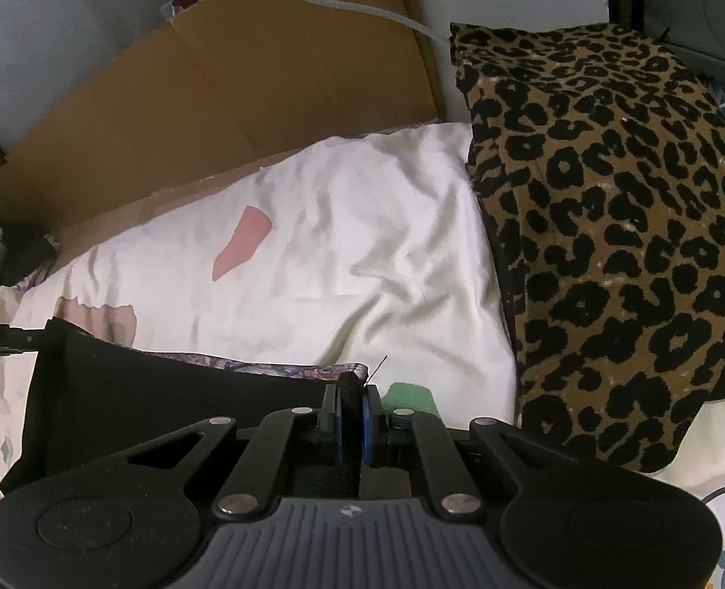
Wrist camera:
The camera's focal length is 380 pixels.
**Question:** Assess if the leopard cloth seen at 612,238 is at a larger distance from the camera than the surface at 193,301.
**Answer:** no

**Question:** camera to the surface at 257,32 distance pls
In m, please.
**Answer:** 0.295 meters

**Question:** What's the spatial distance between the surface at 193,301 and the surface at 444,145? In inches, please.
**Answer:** 10.5 inches

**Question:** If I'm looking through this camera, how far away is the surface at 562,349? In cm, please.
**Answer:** 16.6 centimeters

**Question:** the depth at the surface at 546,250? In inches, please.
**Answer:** 6.5 inches

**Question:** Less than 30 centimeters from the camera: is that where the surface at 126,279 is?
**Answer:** no

